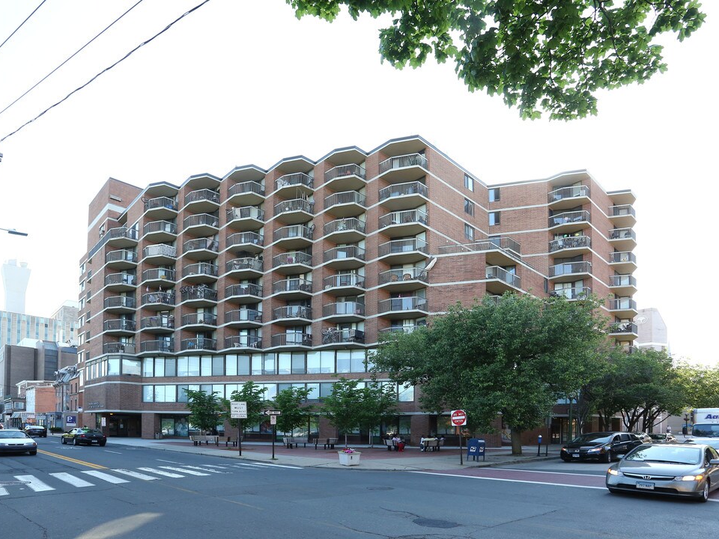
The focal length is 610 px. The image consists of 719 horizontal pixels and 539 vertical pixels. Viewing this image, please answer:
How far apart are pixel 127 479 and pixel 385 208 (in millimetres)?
32624

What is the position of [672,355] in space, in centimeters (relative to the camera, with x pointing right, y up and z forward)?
(2803, -774, 5499)

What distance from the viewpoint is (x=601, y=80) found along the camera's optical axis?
8.25 m

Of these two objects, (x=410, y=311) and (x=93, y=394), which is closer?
(x=410, y=311)

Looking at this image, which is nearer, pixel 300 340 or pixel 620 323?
pixel 300 340

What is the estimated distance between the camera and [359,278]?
4791 centimetres

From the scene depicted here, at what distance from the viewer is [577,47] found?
8026 millimetres

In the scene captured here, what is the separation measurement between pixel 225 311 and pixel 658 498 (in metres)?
43.8

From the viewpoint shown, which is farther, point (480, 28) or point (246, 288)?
point (246, 288)

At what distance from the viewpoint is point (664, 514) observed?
1225cm

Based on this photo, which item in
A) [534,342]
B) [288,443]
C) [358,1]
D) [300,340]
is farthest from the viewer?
[300,340]

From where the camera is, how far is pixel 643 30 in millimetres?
7761

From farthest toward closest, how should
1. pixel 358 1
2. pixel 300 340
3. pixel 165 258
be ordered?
pixel 165 258
pixel 300 340
pixel 358 1

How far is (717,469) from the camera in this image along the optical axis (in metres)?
15.5

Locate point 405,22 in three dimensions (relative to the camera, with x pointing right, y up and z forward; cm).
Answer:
(59, 314, 781)

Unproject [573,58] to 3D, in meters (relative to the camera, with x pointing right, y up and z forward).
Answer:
(2.82, 2.78, 8.11)

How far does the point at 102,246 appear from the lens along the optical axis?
6324cm

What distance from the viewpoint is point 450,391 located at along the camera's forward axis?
30.5 m

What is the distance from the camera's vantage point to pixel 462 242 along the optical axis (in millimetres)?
50147

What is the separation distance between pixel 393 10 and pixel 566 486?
15156 millimetres

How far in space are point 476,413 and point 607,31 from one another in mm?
22327

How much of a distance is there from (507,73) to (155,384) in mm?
55322

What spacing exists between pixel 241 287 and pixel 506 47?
153 ft
